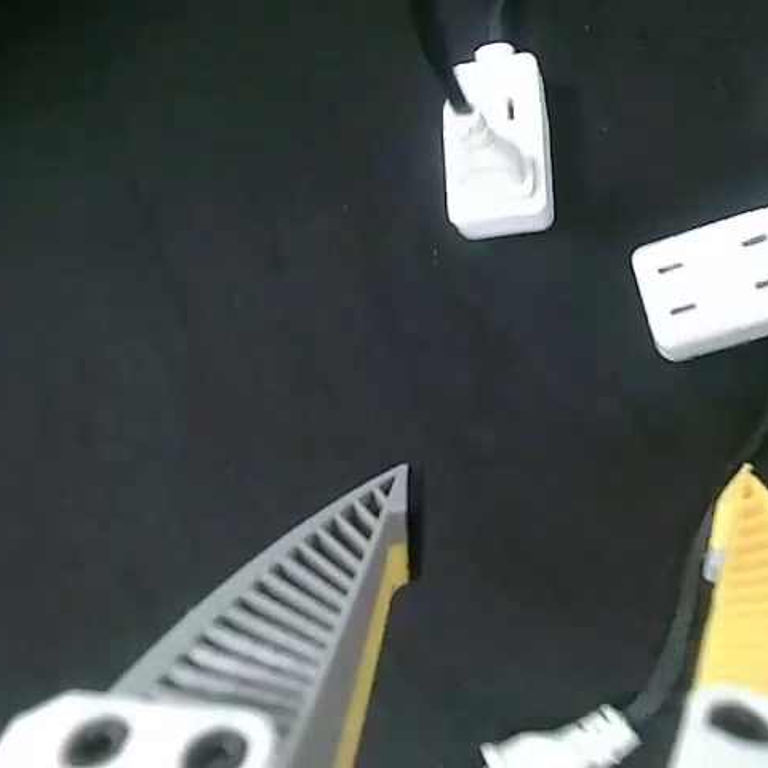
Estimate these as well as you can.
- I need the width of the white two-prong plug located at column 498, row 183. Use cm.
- Close to 3.2 centimeters.
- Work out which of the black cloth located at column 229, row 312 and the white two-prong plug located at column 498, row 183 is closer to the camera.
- It looks like the white two-prong plug is nearer.
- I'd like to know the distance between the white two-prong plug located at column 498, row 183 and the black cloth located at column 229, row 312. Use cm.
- Best guess: 10.3 centimeters.
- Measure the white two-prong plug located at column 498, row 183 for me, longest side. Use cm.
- It's 5.9 centimeters long.
